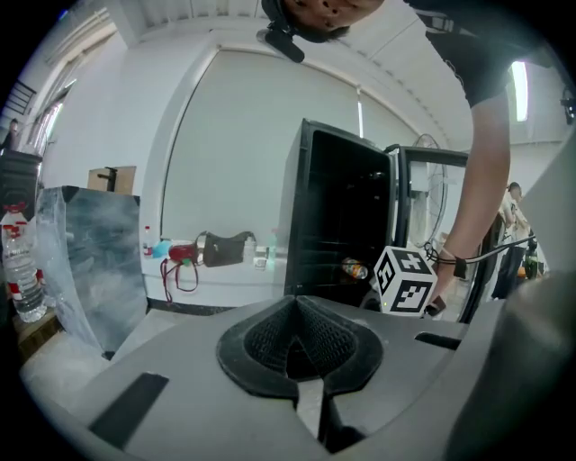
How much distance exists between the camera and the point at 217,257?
0.826m

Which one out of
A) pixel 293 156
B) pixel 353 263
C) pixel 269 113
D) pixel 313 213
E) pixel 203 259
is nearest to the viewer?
pixel 293 156

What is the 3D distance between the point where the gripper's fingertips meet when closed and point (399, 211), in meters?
0.483

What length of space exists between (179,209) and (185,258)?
409 millimetres

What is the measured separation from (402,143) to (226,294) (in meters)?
2.943

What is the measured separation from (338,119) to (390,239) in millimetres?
1427

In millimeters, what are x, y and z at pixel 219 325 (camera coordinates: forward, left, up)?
(62, 41, -54)

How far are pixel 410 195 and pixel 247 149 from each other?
3.601ft

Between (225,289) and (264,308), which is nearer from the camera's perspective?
(264,308)

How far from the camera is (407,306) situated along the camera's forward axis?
0.476 ft

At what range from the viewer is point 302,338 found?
9.5 cm

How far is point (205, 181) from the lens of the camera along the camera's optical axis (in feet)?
2.970

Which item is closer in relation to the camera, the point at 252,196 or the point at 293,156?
the point at 293,156

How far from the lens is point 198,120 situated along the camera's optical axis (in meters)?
0.799

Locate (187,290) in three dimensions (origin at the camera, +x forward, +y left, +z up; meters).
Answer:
(0.732, 0.687, -0.407)

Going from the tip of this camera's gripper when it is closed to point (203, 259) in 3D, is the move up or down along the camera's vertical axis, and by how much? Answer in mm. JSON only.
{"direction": "down", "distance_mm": 146}

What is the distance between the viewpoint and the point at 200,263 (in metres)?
0.774

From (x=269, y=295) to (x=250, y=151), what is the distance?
44.78 inches

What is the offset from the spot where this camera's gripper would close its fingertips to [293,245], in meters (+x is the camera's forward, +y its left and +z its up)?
(0.261, 0.000, 0.009)

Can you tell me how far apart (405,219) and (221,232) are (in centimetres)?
111.4

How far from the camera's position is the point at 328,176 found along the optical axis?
2.198 ft

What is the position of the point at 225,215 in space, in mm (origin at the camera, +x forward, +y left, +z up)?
(988, 507, 105)

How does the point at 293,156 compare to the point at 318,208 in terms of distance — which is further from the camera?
the point at 318,208

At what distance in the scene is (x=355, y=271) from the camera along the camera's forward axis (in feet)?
1.680

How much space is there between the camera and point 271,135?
1.006m

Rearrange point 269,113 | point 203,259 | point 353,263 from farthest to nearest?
point 269,113 > point 203,259 > point 353,263

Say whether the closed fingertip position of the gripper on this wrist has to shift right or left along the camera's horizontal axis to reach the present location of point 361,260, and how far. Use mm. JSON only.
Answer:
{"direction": "right", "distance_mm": 296}
